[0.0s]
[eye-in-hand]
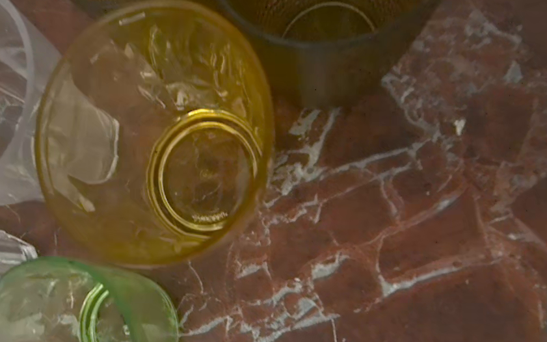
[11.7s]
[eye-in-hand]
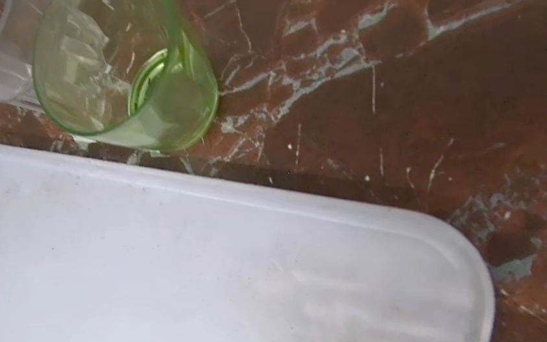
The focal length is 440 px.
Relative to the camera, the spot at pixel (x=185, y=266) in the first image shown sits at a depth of 8.8in.
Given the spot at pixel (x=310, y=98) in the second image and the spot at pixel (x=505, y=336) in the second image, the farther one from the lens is the spot at pixel (x=310, y=98) in the second image.
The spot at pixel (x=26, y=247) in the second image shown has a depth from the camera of 10.5in.
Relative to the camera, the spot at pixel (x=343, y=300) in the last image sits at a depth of 8.5in.
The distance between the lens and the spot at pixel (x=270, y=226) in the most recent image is 9.0in.
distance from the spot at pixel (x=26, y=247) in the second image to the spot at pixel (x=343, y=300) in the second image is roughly 8.0in
